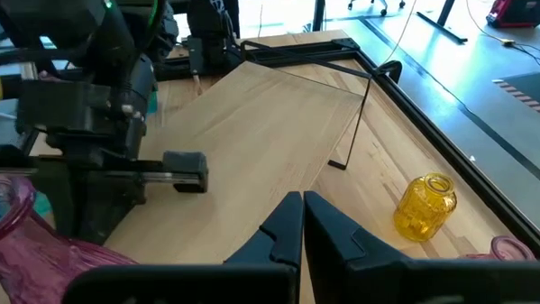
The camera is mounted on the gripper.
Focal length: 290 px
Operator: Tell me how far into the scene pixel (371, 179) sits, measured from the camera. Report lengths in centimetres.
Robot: 48.6 centimetres.
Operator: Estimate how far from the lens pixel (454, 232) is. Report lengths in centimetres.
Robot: 41.7 centimetres.
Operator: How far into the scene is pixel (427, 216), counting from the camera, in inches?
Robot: 14.5 inches.
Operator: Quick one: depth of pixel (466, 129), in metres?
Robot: 1.876 metres.
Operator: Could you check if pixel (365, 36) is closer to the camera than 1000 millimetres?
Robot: No.
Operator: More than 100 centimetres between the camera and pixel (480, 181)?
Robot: No.
